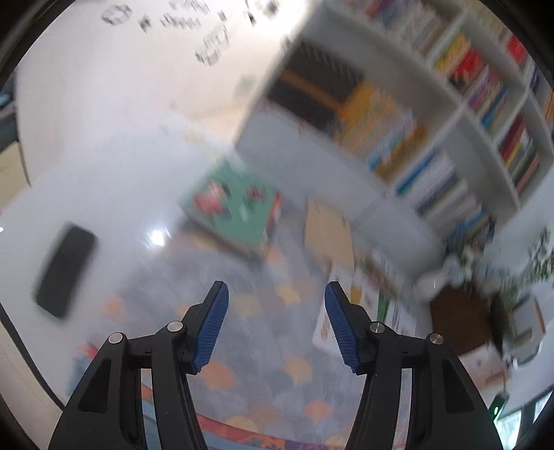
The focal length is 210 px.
Input: In the actual world, the point at (142, 223) is how far from the point at (438, 153) in centimeters?
Output: 79.3 cm.
Input: In the actual world, the point at (323, 93) is how far from the point at (402, 326) in centimeters?
Output: 67.9 cm.
Input: In the actual world, the point at (379, 115) is how far from the point at (434, 167) in centimeters?
Output: 24.4 cm.
Input: How far is the point at (396, 291) from me, looking through this camera in centimeters?
Output: 56.1 cm.
